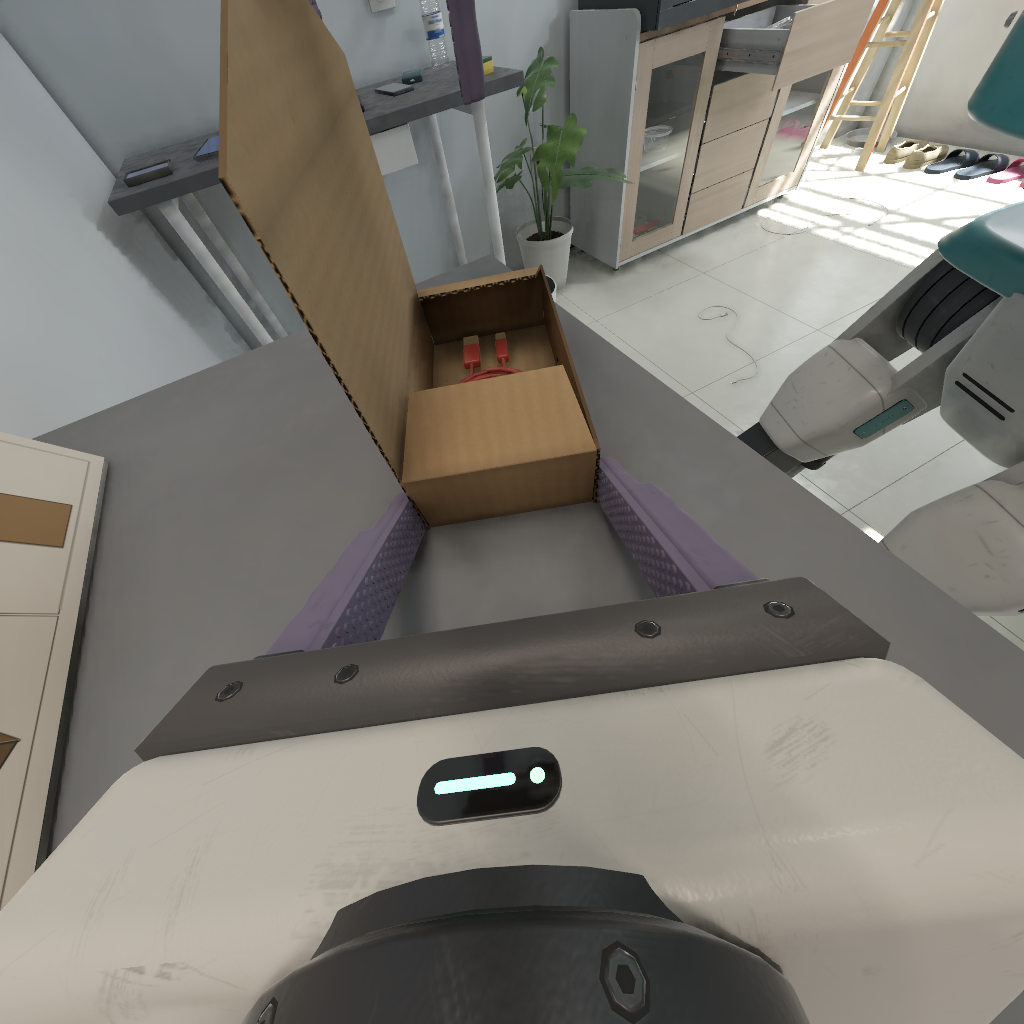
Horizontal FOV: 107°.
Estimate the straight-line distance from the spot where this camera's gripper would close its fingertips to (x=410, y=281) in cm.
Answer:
17.4

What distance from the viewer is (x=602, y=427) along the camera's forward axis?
241mm

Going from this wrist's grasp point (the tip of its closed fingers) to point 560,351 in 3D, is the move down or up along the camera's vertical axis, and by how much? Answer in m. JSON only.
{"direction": "up", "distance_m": 0.093}

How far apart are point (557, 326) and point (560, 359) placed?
0.80 inches

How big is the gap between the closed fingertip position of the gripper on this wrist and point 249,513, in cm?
17.1

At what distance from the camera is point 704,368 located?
1415 millimetres

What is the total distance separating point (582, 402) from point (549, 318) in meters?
0.11

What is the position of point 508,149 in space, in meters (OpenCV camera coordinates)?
(-0.015, -1.578, 1.627)

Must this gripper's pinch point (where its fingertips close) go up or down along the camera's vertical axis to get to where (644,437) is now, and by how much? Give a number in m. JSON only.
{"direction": "up", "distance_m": 0.037}

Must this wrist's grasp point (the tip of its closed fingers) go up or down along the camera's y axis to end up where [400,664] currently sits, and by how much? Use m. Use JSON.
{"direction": "down", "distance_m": 0.039}

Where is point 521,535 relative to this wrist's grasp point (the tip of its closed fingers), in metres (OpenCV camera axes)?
(0.008, 0.023, -0.002)

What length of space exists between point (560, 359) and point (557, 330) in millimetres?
18

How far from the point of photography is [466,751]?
54 millimetres

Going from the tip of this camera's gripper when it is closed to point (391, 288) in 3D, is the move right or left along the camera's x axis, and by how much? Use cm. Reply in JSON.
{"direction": "left", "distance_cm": 6.5}

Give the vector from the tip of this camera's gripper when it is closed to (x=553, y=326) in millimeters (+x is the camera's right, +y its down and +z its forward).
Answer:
(31, -116, 45)

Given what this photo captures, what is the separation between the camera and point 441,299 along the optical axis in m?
0.28

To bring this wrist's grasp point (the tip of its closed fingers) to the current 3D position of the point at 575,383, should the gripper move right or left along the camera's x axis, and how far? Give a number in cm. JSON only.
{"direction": "right", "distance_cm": 3.7}

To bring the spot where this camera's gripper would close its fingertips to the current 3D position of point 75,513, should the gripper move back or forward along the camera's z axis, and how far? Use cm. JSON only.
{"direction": "forward", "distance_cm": 3.7}

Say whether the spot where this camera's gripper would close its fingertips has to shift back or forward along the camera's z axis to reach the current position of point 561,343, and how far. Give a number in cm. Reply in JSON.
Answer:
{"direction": "forward", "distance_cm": 2.0}

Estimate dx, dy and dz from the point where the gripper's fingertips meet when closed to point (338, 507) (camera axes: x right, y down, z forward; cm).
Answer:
(-10.6, 0.7, 2.6)
